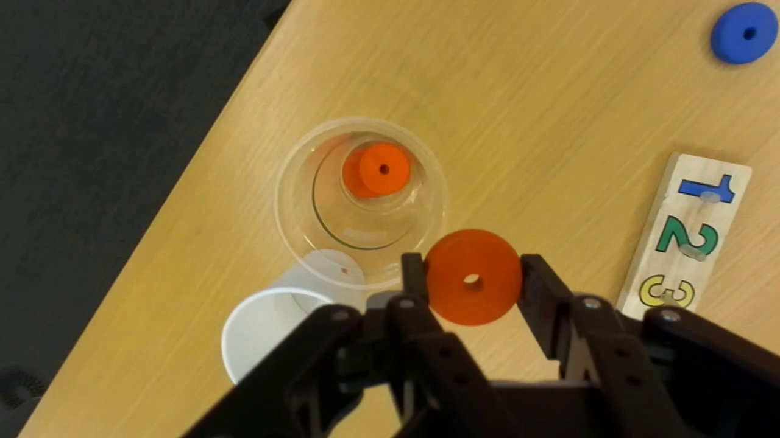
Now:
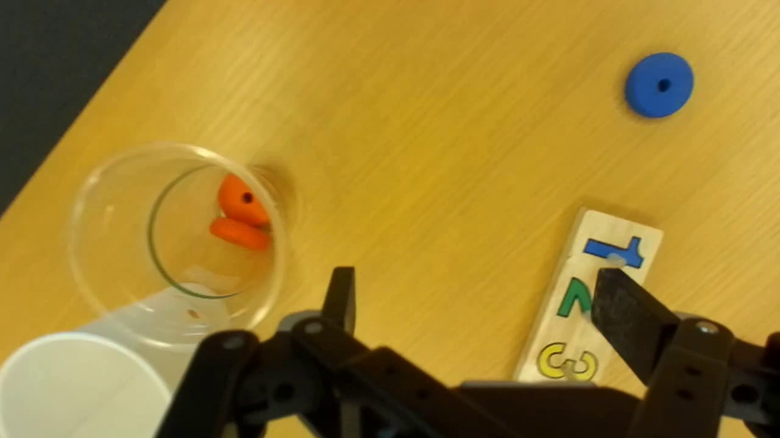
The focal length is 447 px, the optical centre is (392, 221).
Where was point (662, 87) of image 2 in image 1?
[747, 35]
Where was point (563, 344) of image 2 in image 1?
[662, 276]
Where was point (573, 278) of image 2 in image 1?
[669, 217]
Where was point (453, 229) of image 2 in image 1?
[555, 182]
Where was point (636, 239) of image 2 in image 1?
[727, 177]
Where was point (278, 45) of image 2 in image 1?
[394, 30]
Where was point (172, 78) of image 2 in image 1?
[301, 68]
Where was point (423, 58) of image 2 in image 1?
[524, 29]
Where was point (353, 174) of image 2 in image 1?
[463, 140]
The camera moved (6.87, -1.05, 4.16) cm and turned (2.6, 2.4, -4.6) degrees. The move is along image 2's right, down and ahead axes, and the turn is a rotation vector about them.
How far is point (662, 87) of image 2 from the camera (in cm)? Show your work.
In image 1: (747, 35)
Lens distortion: small
With the camera's turn undone = (747, 35) rotated by (-2.6, -2.4, 4.6) degrees = (724, 91)
Parallax in x = 724 − 662 = 62 px
Pixels from centre = 724 − 392 = 332 px
Depth = (focal length × move right − pixels from centre × move ahead) ÷ parallax = (447 × 6.87 − 332 × 4.16) ÷ 62 = (3070.89 − 1381.12) ÷ 62 = 1689.77 ÷ 62 = 27.3 cm
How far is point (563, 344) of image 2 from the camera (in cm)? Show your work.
In image 1: (662, 276)
Lens distortion: small
With the camera's turn undone = (662, 276) rotated by (-2.6, -2.4, 4.6) degrees = (633, 316)
Parallax in x = 633 − 563 = 70 px
Pixels from centre = 633 − 392 = 241 px
Depth = (focal length × move right − pixels from centre × move ahead) ÷ parallax = (447 × 6.87 − 241 × 4.16) ÷ 70 = (3070.89 − 1002.56) ÷ 70 = 2068.33 ÷ 70 = 29.5 cm
